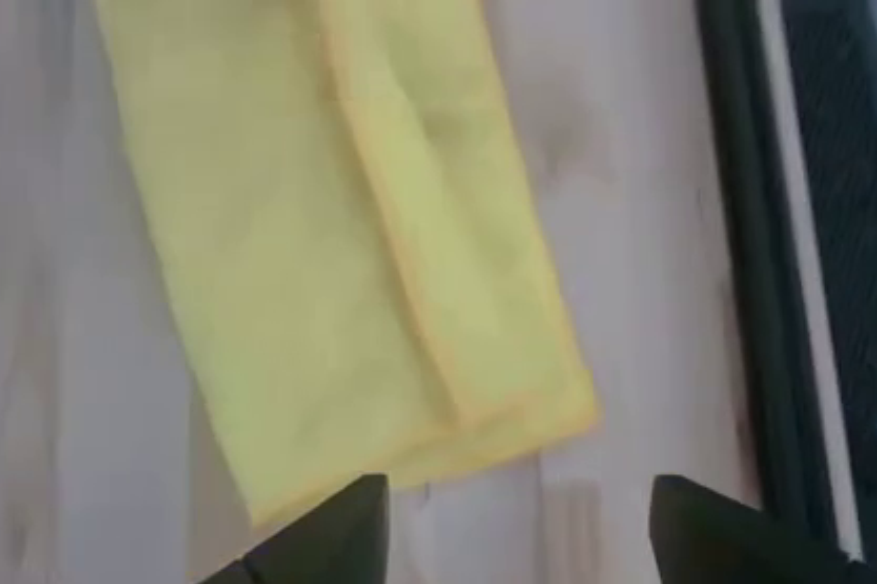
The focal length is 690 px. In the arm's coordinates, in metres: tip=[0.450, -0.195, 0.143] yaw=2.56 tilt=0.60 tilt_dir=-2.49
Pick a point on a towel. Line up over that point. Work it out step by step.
Towel: at (373, 318)
Spot straight below the gripper: (397, 510)
Gap right in the image ≈ -0.011 m
Gap up in the image ≈ 0.074 m
Image right, in the arm's axes = (cos(yaw), sin(yaw)) = (cos(2.56), sin(2.56)) = (-0.836, 0.549)
Image up, in the arm's axes = (-sin(yaw), cos(yaw)) = (-0.549, -0.836)
Move = gap right * image right + gap up * image up = -0.011 * (-0.836, 0.549) + 0.074 * (-0.549, -0.836) = (-0.031, -0.068) m
Goal = tip + move = (0.450, -0.195) + (-0.031, -0.068) = (0.419, -0.263) m
Length of the move = sqrt((-0.031)^2 + (-0.068)^2) = 0.075 m
Lined up already (within 0.02 m)? 0.075 >= 0.02, so no
